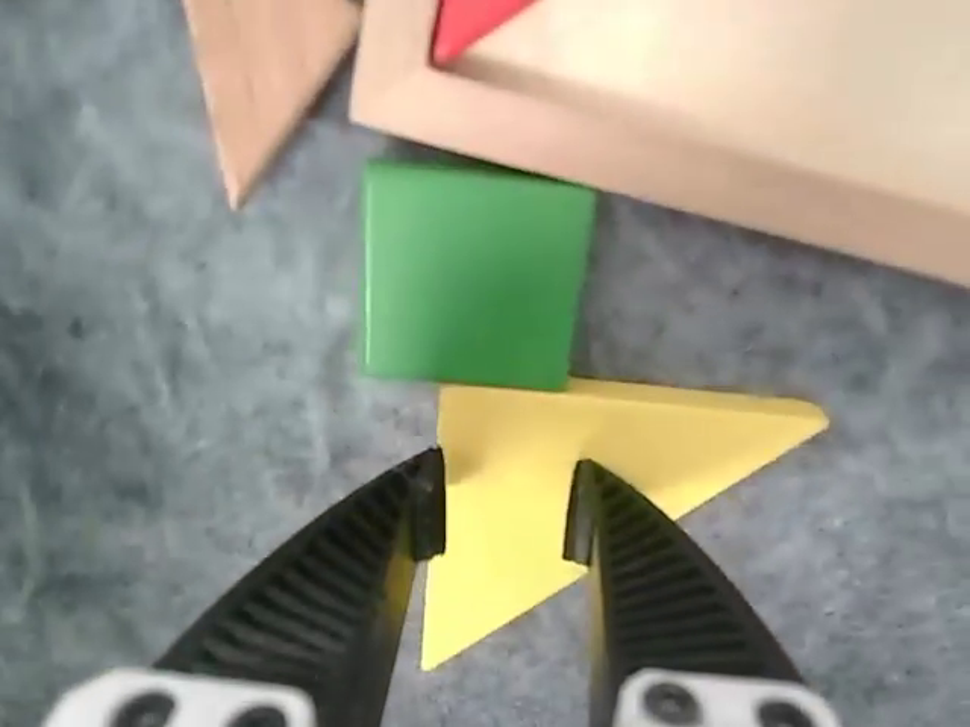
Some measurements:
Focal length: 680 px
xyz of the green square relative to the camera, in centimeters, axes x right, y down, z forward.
(-0.4, -1.7, 10.5)
